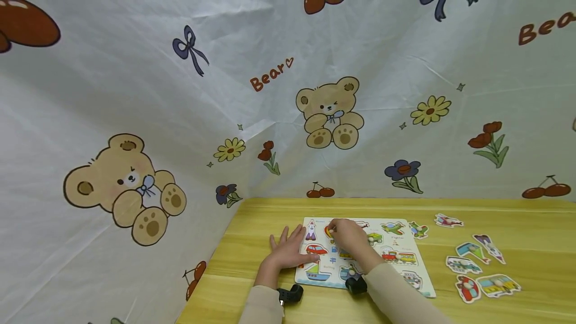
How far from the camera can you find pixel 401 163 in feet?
2.034

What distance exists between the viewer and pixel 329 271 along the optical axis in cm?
51.1

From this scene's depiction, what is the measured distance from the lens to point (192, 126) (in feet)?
1.471

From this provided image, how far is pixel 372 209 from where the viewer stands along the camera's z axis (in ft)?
2.176

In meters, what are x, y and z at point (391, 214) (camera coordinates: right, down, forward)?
(0.319, 0.176, 0.634)

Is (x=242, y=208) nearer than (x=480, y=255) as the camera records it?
No

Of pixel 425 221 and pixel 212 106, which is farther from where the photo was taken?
pixel 425 221

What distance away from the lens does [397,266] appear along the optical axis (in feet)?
1.630

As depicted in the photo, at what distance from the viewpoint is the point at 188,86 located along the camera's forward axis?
1.312ft

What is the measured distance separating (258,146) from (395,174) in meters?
0.437

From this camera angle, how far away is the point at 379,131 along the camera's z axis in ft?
1.857

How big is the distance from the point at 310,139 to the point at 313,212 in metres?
0.270

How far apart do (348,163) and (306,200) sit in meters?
0.221

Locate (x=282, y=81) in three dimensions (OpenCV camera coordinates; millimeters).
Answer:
(-9, -240, 568)

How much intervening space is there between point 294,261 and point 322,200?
28.0 cm

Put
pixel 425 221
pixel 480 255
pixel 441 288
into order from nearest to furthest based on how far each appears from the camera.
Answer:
1. pixel 441 288
2. pixel 480 255
3. pixel 425 221

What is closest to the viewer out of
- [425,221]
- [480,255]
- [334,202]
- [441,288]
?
[441,288]

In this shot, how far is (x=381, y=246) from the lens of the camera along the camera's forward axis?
543mm

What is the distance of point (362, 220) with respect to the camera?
0.633 m

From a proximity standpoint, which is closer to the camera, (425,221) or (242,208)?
(425,221)

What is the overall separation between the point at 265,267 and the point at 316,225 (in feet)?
0.737

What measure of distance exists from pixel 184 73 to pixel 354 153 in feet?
1.562

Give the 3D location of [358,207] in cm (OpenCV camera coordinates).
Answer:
(23.5, 16.4, 68.5)
